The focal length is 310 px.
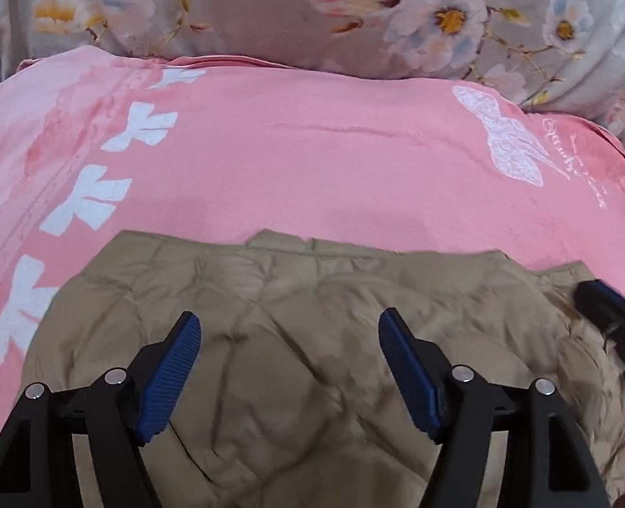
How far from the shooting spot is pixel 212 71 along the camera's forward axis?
1.492 ft

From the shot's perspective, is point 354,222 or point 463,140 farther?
point 463,140

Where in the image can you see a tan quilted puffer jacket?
(288,381)

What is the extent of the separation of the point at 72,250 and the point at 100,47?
0.492 meters

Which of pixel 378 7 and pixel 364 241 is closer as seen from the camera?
pixel 364 241

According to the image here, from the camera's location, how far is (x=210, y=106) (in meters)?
0.401

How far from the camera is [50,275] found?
0.712ft

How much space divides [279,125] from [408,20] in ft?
1.025

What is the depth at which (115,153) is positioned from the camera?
1.090ft

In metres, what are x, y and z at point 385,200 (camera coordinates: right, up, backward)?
(0.079, 0.057, -0.326)

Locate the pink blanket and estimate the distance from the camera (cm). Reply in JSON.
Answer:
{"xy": [313, 166], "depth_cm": 34.8}

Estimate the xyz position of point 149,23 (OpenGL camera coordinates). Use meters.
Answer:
(-0.294, 0.423, -0.392)

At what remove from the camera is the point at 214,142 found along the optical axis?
36.2cm

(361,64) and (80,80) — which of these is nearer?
(80,80)

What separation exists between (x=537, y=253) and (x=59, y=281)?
0.513 meters

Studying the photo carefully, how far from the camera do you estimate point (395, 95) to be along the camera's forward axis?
0.457 meters

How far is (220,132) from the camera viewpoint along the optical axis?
1.223ft

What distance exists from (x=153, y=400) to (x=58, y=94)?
522 mm

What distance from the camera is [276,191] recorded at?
12.63 inches
